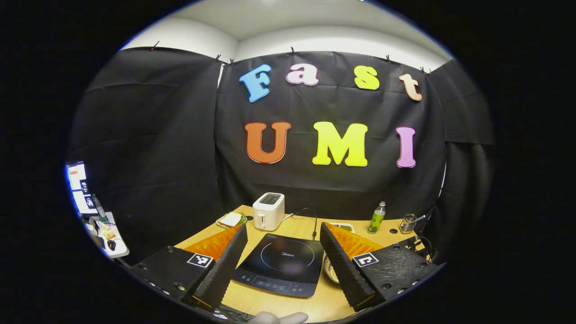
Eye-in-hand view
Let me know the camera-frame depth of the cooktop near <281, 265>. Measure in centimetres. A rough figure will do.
36 cm.
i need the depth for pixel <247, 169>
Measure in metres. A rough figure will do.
0.92 m.
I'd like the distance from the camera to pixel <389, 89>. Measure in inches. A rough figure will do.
25 in.
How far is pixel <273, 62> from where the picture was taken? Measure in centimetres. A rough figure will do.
81 cm.
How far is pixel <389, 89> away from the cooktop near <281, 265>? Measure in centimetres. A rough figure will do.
120 cm.
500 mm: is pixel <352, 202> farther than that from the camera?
Yep.
